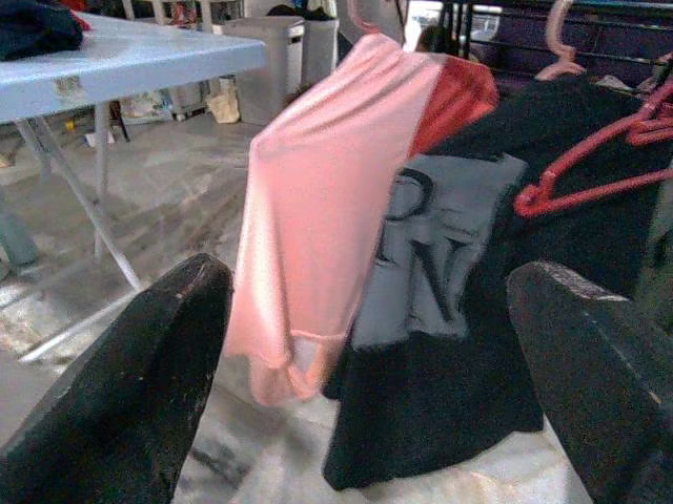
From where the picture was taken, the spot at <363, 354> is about 57.8 cm away.
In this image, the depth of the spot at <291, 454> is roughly 86.0 cm.
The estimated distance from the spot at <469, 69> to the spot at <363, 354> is 45.0 cm.
